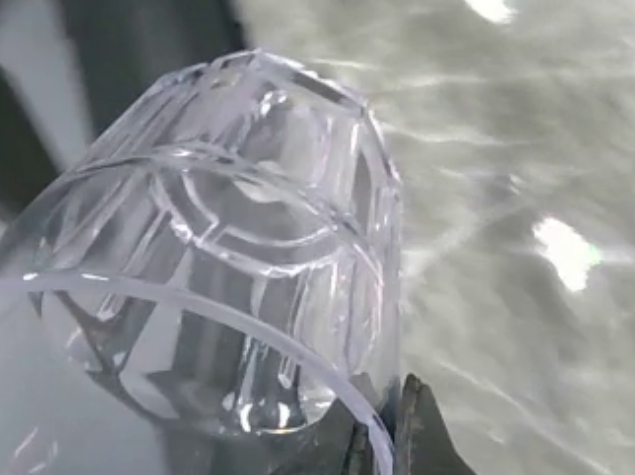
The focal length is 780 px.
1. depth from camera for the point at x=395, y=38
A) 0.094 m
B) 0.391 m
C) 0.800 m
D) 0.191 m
B
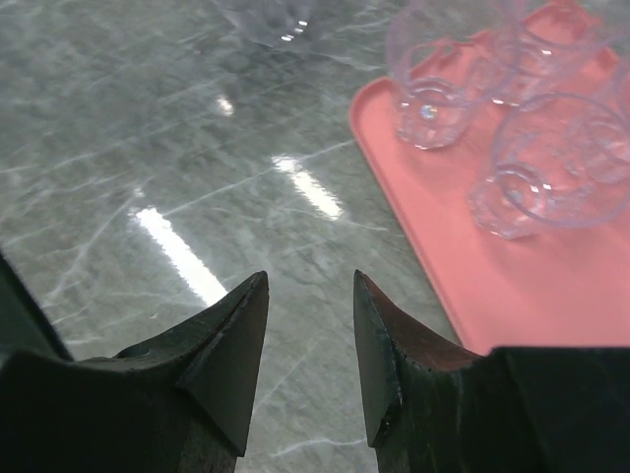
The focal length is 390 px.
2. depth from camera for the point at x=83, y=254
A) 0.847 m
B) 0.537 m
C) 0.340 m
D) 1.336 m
C
